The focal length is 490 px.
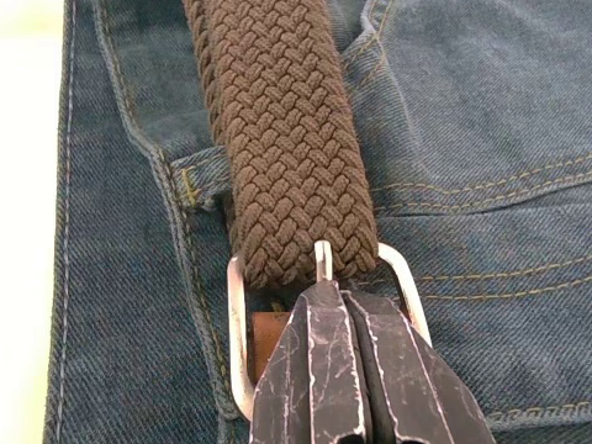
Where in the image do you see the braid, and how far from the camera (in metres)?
[279,114], 0.120 metres

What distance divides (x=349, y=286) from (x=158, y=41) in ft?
0.39

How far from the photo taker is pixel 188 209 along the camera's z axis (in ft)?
0.43

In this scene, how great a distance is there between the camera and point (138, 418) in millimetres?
107

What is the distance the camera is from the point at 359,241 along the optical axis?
105 mm

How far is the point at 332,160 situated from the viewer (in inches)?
4.47

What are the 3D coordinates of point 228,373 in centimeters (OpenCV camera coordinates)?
(-1.5, 3.5, 11.0)

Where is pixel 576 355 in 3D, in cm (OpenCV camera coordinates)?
(6.8, 3.2, 11.2)

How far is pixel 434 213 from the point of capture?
138mm

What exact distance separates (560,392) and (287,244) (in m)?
0.07

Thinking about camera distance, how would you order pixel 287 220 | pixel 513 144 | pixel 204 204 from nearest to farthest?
pixel 287 220 < pixel 204 204 < pixel 513 144

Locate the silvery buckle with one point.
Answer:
(241, 343)

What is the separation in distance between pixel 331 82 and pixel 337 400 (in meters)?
0.09

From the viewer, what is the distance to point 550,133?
163 millimetres

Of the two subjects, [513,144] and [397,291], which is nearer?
[397,291]

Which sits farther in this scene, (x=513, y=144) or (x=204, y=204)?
(x=513, y=144)

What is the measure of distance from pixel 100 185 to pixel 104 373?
5.8 centimetres

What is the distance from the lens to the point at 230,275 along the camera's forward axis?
0.345ft

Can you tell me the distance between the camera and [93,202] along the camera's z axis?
141mm
